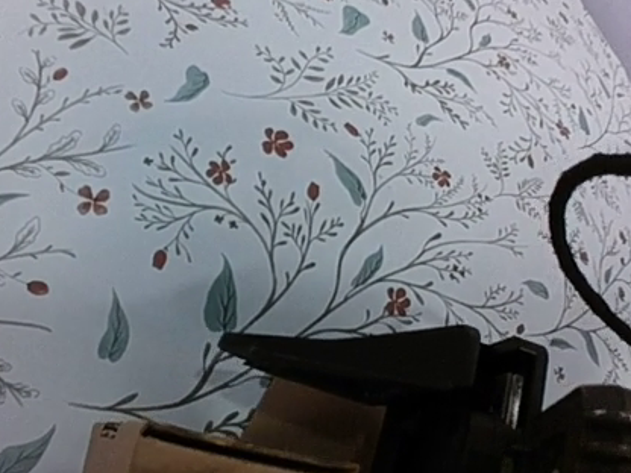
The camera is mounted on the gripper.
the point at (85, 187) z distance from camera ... 19 cm
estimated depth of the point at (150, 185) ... 21 cm
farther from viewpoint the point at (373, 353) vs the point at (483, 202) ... The point at (483, 202)
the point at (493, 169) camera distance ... 33 cm
